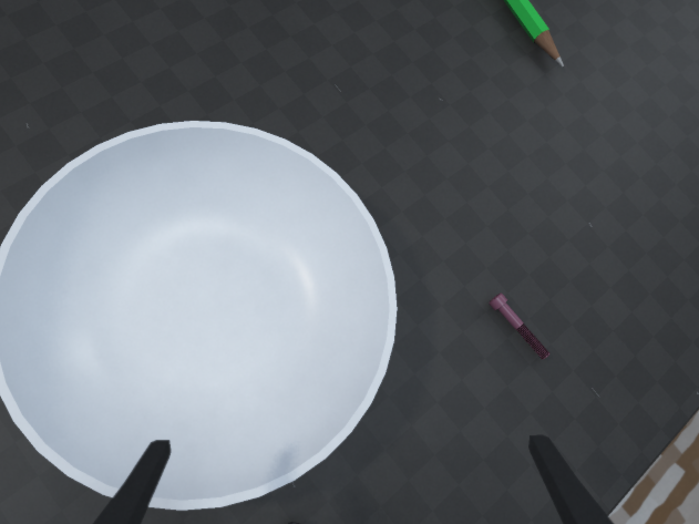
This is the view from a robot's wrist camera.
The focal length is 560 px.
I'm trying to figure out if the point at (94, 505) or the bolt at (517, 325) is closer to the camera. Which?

The point at (94, 505)

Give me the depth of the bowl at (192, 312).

23.0 centimetres

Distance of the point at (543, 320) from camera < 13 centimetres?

No

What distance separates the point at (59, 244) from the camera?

21.3 centimetres

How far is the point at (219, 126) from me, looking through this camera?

22.5 centimetres

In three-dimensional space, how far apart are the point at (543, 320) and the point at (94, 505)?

20.6 centimetres

